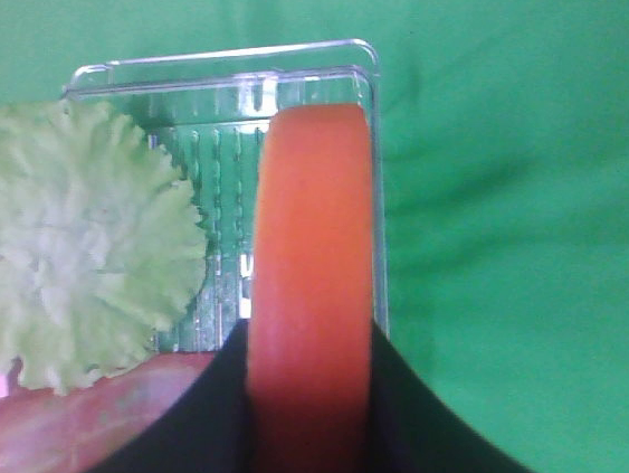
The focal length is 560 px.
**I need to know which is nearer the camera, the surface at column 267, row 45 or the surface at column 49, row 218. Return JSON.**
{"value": "surface at column 49, row 218"}

